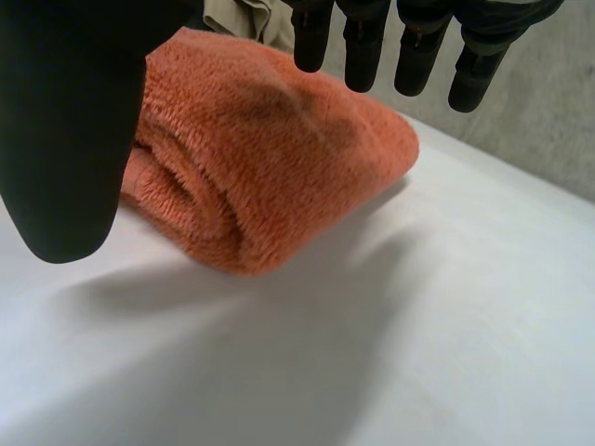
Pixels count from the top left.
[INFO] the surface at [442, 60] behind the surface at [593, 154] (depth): 0.093 m
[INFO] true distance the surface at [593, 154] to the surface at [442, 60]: 0.261 m
